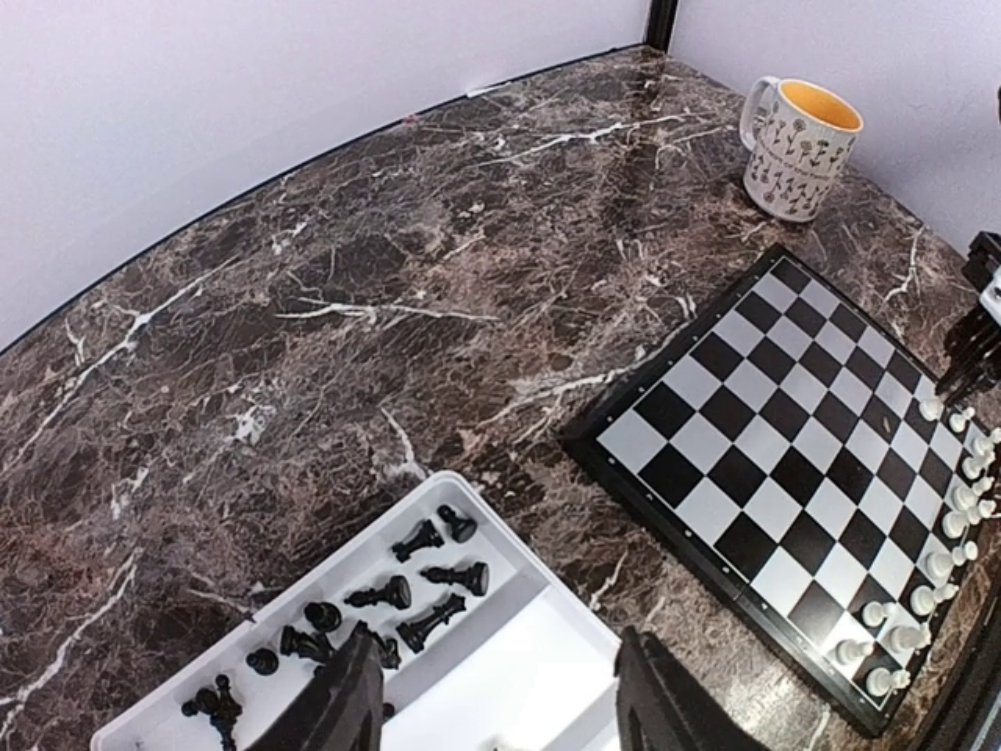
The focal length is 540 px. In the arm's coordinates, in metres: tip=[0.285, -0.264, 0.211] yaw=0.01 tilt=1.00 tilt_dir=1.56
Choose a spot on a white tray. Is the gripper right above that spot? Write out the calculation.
White tray: at (516, 673)
Going straight down, the gripper lands at: (488, 682)
Error right in the picture ~ 0.015 m
Error up in the picture ~ 0.005 m
Picture right, in the arm's axes = (cos(yaw), sin(yaw)) = (cos(0.01), sin(0.01)) = (1.000, 0.010)
Picture up, in the arm's axes = (-sin(yaw), cos(yaw)) = (-0.010, 1.000)
Move = error right * picture right + error up * picture up = 0.015 * (1.000, 0.010) + 0.005 * (-0.010, 1.000) = (0.015, 0.005) m
Goal = tip + move = (0.285, -0.264) + (0.015, 0.005) = (0.300, -0.259) m
Length of the move = sqrt(0.015**2 + 0.005**2) = 0.016 m
Lined up (within 0.02 m)? 0.016 < 0.02, so yes
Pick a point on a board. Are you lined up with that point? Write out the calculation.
Board: at (773, 445)
Going straight down, the gripper lands at: (488, 682)
Error right in the picture ~ 0.186 m
Error up in the picture ~ 0.131 m
Picture right, in the arm's axes = (cos(yaw), sin(yaw)) = (cos(0.01), sin(0.01)) = (1.000, 0.010)
Picture up, in the arm's axes = (-sin(yaw), cos(yaw)) = (-0.010, 1.000)
Move = error right * picture right + error up * picture up = 0.186 * (1.000, 0.010) + 0.131 * (-0.010, 1.000) = (0.185, 0.133) m
Goal = tip + move = (0.285, -0.264) + (0.185, 0.133) = (0.470, -0.131) m
Length of the move = sqrt(0.185**2 + 0.133**2) = 0.228 m
Lined up (within 0.02 m)? 0.228 >= 0.02, so no
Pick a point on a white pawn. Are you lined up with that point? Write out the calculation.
White pawn: at (850, 650)
Going straight down, the gripper lands at: (488, 682)
Error right in the picture ~ 0.211 m
Error up in the picture ~ -0.008 m (as if seen from straight overhead; perspective puts the point's pixel above the landing spot)
Picture right, in the arm's axes = (cos(yaw), sin(yaw)) = (cos(0.01), sin(0.01)) = (1.000, 0.010)
Picture up, in the arm's axes = (-sin(yaw), cos(yaw)) = (-0.010, 1.000)
Move = error right * picture right + error up * picture up = 0.211 * (1.000, 0.010) + (-0.008) * (-0.010, 1.000) = (0.211, -0.006) m
Goal = tip + move = (0.285, -0.264) + (0.211, -0.006) = (0.496, -0.270) m
Length of the move = sqrt(0.211**2 + (-0.006)**2) = 0.211 m
Lined up (within 0.02 m)? 0.211 >= 0.02, so no
